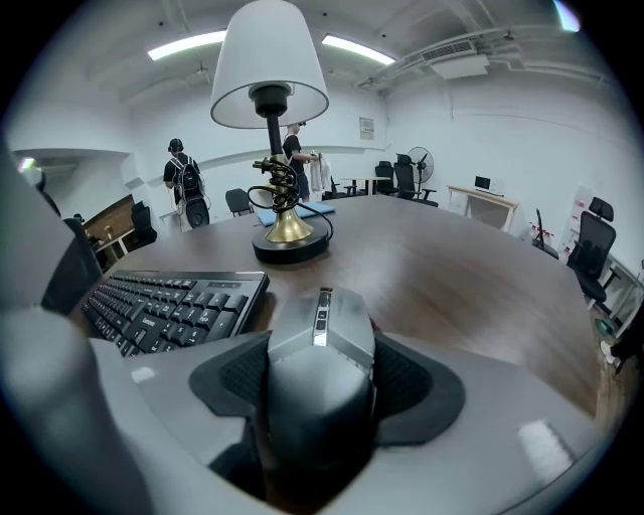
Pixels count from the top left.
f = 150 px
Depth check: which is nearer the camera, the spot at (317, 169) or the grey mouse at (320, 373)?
The grey mouse at (320, 373)
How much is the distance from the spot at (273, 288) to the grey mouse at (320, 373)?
0.12m
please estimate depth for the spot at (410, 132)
2.87m
